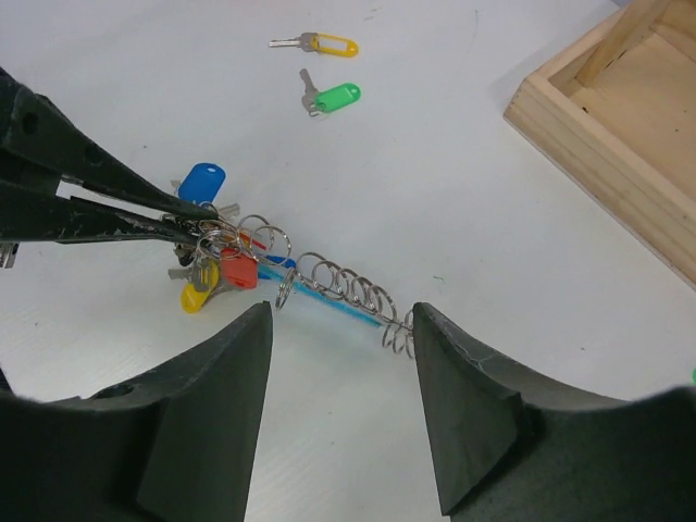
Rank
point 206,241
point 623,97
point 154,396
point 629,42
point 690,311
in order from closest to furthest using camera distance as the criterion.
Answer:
point 154,396, point 206,241, point 690,311, point 629,42, point 623,97

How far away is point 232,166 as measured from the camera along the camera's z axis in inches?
14.69

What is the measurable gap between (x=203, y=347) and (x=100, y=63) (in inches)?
16.67

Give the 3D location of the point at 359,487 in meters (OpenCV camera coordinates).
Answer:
(0.008, 0.155, 0.289)

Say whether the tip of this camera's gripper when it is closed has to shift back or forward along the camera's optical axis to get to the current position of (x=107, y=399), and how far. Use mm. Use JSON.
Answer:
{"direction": "back", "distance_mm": 82}

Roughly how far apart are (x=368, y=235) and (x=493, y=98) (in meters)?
0.199

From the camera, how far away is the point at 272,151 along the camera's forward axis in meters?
0.381

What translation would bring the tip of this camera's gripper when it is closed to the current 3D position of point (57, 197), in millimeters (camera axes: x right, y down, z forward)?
(-107, -41, 8)

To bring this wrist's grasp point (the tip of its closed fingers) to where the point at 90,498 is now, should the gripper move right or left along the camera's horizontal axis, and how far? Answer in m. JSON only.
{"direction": "left", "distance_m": 0.029}

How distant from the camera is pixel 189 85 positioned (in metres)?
0.402

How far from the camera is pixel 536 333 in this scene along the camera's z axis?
33.6 cm

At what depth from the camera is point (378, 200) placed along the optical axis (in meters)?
0.370

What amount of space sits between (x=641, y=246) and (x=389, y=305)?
0.232 metres

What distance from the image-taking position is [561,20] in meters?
0.465

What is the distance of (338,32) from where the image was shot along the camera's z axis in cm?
43.8

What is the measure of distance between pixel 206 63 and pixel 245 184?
144 mm

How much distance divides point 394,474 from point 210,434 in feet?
0.812

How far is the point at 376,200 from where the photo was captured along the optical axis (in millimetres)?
370

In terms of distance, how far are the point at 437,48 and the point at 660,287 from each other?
0.310m

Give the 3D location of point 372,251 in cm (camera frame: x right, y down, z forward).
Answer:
(2.0, -0.9, 35.2)

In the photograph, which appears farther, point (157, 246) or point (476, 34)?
point (476, 34)

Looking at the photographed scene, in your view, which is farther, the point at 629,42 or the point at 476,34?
the point at 476,34

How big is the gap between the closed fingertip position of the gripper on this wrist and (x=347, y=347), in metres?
0.180

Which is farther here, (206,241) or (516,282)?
(516,282)

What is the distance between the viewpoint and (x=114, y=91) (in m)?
0.394

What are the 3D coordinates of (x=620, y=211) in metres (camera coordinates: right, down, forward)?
(0.239, -0.044, 0.368)

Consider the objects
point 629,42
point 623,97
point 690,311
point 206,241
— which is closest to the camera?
point 206,241
